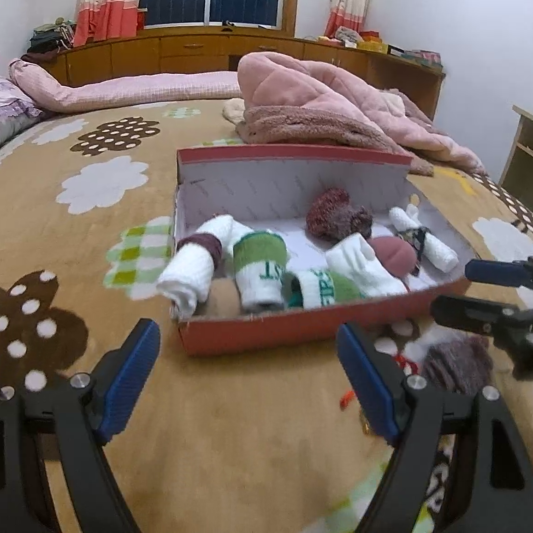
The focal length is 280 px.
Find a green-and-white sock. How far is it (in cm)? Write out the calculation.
Position in the image: (259, 255)
Edge pixels: (235, 271), (284, 271)
Size in the image = 284 - 235 = 49 px
Actual size: about 3.4 cm
Distance = focal length * actual size / size in the image = 280 * 3.4 / 49 = 19.4 cm
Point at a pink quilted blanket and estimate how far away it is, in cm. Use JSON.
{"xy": [269, 78], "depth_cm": 42.6}
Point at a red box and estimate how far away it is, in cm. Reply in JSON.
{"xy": [269, 186], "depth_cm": 29.8}
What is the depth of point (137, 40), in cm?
156.7
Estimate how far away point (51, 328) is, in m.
0.195
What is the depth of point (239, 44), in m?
1.765
